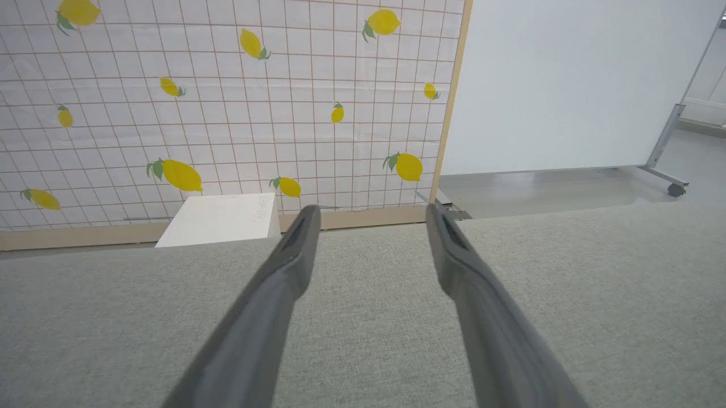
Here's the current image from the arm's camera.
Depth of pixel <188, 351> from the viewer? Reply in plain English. Looks like 0.161 m.
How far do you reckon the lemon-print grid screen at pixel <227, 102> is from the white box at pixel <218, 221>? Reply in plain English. It comes to 0.275 m.
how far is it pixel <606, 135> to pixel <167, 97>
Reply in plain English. Approximately 1.543 m.
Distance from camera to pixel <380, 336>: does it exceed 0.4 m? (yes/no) no
